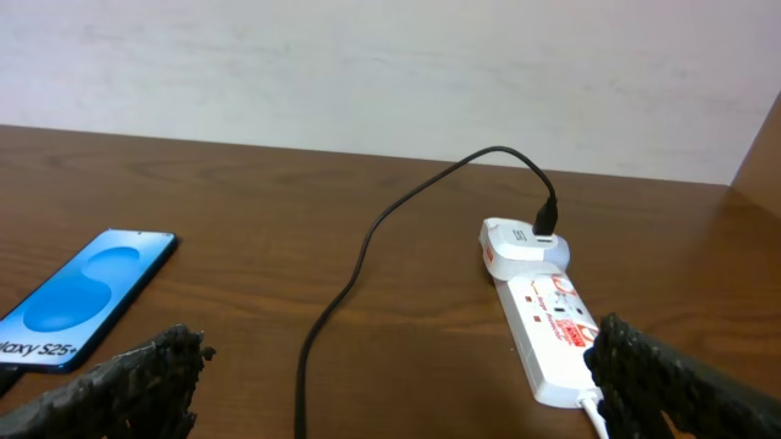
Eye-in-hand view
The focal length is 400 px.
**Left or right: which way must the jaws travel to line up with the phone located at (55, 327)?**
left

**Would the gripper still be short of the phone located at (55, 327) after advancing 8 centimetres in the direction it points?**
yes

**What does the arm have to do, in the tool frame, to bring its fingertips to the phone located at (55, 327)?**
left by 23.8 centimetres, down by 11.6 centimetres and forward by 14.9 centimetres

